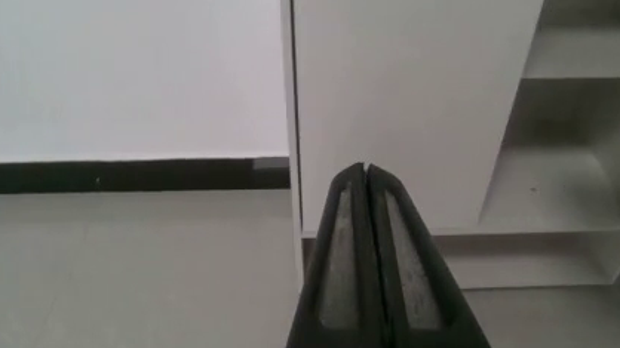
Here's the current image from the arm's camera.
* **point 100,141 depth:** 79 cm
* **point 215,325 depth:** 64 cm
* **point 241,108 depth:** 76 cm
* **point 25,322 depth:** 65 cm
